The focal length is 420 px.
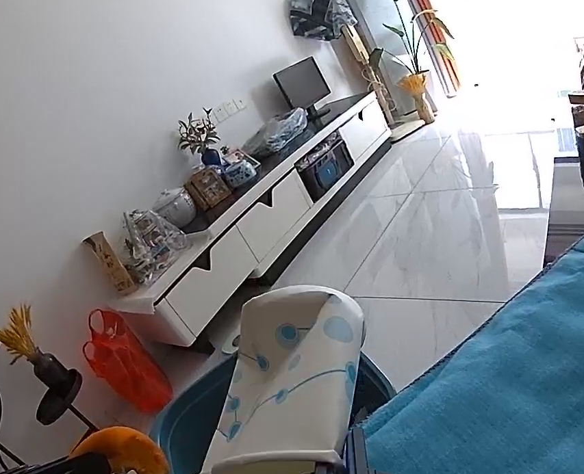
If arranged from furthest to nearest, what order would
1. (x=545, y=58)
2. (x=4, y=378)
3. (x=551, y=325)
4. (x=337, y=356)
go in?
(x=545, y=58), (x=4, y=378), (x=551, y=325), (x=337, y=356)

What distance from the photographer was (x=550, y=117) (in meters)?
2.247

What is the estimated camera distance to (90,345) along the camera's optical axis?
1426mm

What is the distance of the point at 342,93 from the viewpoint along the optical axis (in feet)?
9.569

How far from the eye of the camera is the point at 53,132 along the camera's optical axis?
1.529m

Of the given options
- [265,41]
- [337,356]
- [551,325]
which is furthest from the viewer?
[265,41]

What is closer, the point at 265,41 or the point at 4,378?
the point at 4,378

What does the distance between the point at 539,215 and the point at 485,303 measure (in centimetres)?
54.3

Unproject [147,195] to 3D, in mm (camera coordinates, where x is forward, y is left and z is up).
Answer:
(1816, 643, 210)

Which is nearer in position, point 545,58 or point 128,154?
point 128,154

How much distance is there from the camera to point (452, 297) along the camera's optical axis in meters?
1.286

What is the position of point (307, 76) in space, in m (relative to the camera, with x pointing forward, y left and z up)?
(2.569, -0.072, 1.038)

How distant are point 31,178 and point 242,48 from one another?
54.93 inches

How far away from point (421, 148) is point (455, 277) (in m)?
1.394

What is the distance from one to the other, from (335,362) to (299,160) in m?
1.991

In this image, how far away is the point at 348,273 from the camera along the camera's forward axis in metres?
1.675

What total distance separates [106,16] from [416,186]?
70.47 inches

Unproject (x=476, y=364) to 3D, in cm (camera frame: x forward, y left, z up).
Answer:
(18.2, -8.9, -5.9)

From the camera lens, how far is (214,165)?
1.962m

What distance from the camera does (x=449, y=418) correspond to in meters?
0.163

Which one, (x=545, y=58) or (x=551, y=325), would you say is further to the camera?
(x=545, y=58)

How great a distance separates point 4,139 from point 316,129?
61.52 inches

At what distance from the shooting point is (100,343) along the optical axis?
1392mm
